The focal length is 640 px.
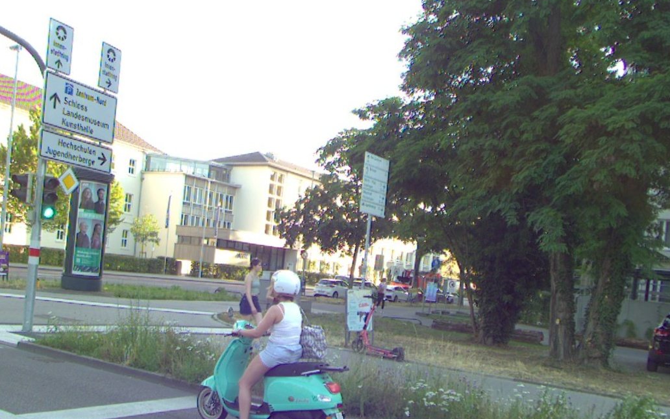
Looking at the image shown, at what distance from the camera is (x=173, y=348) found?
9335mm

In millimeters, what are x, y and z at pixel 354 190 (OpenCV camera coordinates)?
(1104, -1113, 40933)

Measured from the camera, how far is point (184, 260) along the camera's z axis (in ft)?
215

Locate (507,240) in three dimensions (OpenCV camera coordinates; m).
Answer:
(5.15, 0.94, 20.15)

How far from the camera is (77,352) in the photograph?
32.3 feet

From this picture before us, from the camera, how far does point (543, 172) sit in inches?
564

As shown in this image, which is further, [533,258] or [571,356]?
[533,258]

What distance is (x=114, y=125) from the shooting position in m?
13.5

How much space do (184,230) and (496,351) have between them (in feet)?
172

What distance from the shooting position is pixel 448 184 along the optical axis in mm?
20385

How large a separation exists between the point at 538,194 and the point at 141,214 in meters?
64.3

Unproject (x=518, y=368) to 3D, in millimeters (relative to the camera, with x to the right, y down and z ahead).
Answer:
(3781, 3185, 13549)

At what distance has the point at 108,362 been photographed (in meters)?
9.37

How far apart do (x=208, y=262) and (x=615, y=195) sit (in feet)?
171

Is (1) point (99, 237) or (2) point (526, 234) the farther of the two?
(1) point (99, 237)

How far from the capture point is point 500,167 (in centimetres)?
1622

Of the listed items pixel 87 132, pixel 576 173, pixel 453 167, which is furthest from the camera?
pixel 453 167

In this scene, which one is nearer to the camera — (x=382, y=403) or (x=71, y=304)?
(x=382, y=403)

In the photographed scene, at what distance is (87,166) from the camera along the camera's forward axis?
41.9 feet

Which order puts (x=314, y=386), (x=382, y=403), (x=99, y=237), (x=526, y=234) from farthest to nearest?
(x=99, y=237) > (x=526, y=234) > (x=382, y=403) > (x=314, y=386)

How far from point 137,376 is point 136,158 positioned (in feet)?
226

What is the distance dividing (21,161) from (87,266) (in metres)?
27.9

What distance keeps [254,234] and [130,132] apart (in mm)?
22974
